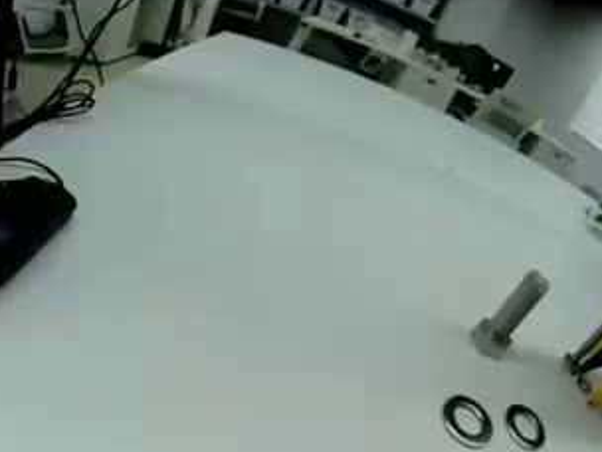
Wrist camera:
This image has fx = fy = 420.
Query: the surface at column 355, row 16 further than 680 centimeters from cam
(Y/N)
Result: N.
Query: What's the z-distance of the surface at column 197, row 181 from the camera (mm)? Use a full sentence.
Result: The surface at column 197, row 181 is at a depth of 342 millimeters.
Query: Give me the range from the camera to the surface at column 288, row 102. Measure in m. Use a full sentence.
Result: The camera is separated from the surface at column 288, row 102 by 0.627 meters.
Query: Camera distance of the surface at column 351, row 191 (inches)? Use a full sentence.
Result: Along the camera's viewing axis, the surface at column 351, row 191 is 16.8 inches out.
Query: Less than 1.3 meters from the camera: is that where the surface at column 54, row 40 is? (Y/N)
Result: N.
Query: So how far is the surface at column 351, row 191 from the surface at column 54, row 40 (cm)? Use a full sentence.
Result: The distance separating the surface at column 351, row 191 and the surface at column 54, row 40 is roughly 220.7 centimeters.
